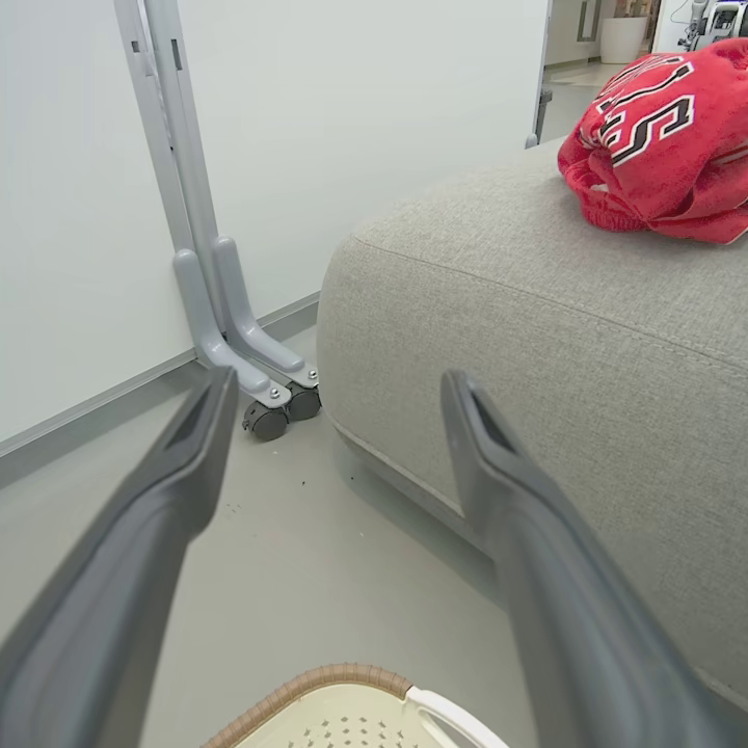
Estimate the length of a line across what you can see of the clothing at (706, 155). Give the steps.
Real span: about 12.5 cm
Endpoints: (690, 51), (720, 243)
Span in the image = sqrt((720 - 690)^2 + (243 - 51)^2) = 194 px
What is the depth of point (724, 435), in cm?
28.0
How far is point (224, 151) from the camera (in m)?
0.728
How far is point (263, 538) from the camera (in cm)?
59.4
